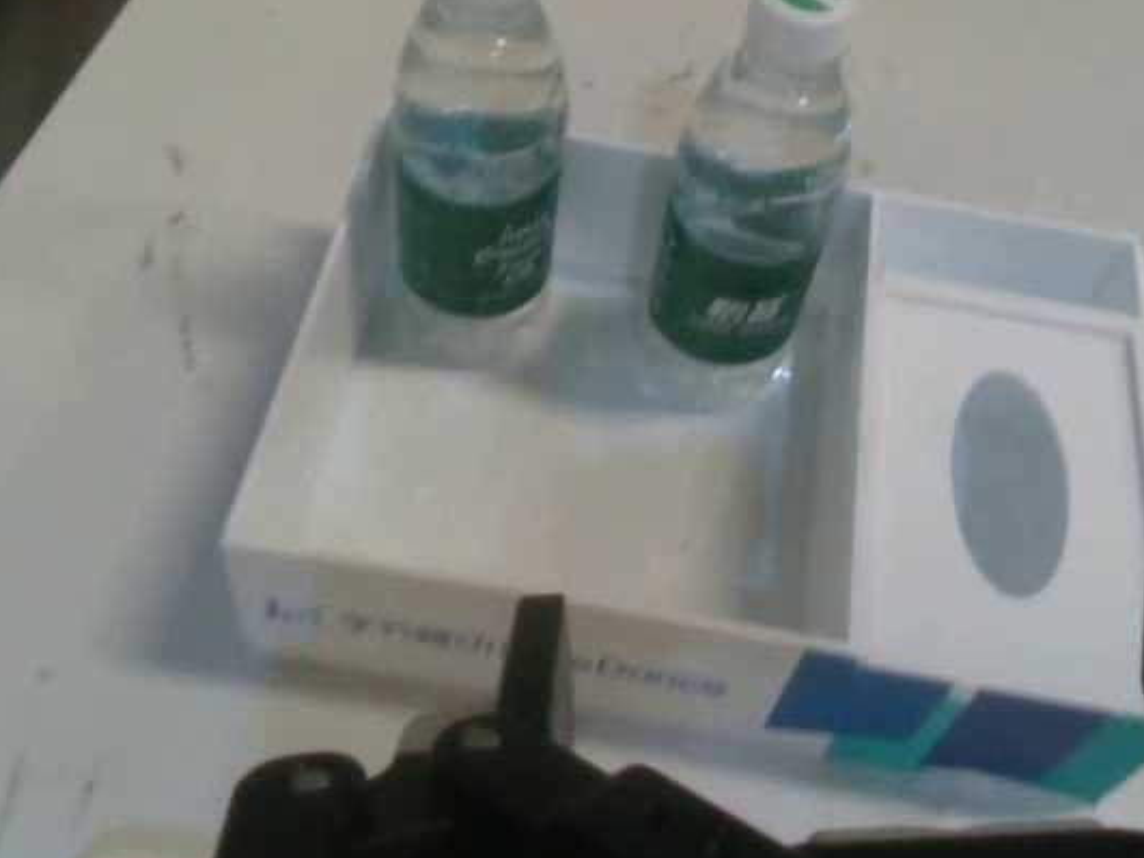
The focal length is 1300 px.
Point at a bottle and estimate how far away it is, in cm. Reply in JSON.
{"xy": [765, 141], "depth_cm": 41.8}
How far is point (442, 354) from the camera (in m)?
0.52
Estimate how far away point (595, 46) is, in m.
0.65
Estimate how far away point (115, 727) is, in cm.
42.4
